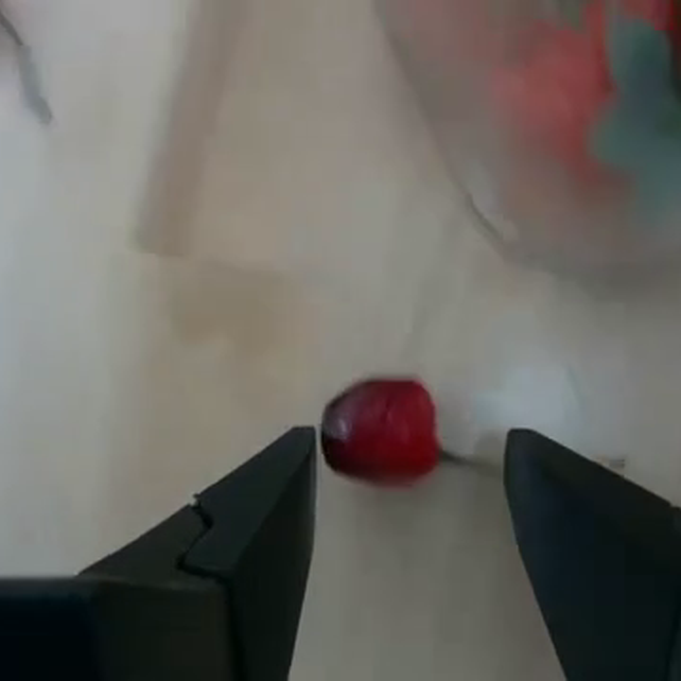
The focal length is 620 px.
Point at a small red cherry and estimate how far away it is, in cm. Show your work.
Pixel: (381, 426)
Edge pixels: (410, 379), (410, 485)
Size in pixels = 485 - 379 = 106 px
True size: about 1.8 cm
Distance from the camera = focal length * true size / size in pixels = 620 * 1.8 / 106 = 10.5 cm
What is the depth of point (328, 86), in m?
0.135
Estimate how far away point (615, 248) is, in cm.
12.6
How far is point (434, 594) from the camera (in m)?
0.116
